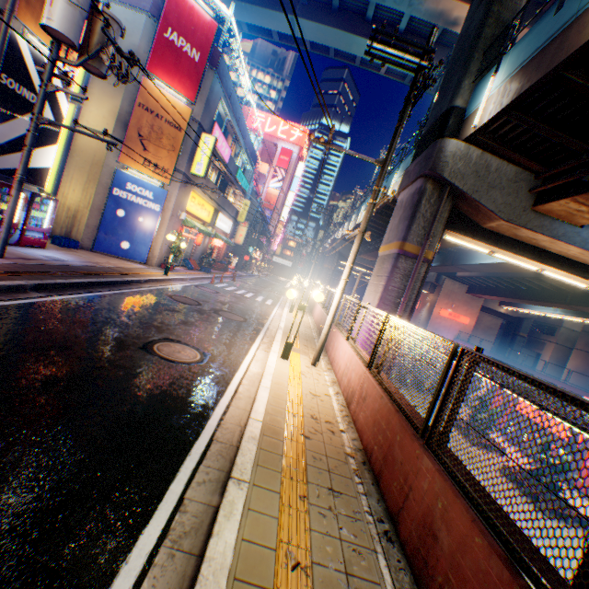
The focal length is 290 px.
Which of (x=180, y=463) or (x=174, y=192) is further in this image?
(x=174, y=192)

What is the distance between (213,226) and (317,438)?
24.5 m

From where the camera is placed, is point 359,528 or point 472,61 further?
point 472,61

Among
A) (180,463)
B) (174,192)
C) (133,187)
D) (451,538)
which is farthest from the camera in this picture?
(174,192)

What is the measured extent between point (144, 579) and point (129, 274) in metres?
12.4

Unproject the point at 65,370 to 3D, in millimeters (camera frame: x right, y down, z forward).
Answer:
(-3601, 1195, 4637)

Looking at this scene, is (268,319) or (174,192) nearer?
(268,319)

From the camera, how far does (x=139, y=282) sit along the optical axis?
12.5 meters

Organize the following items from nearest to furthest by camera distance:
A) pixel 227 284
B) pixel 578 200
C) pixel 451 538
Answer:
pixel 451 538 → pixel 578 200 → pixel 227 284

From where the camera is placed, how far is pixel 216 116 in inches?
798

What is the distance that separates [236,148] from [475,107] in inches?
796

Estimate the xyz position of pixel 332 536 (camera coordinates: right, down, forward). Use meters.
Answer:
(0.39, 2.48, 3.03)

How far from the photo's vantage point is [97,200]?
1478 centimetres

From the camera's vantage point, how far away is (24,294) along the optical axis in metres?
7.03

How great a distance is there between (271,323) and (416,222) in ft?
25.3

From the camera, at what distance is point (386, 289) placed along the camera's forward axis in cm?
1239

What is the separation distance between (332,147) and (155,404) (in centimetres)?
768

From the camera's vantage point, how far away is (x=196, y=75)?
52.3ft

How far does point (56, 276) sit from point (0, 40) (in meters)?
7.13

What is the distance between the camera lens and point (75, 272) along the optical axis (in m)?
9.83

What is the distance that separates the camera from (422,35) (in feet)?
80.6

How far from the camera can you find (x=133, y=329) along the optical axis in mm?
7273

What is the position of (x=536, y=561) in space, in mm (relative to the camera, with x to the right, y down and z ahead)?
(1761, 1949, 2146)
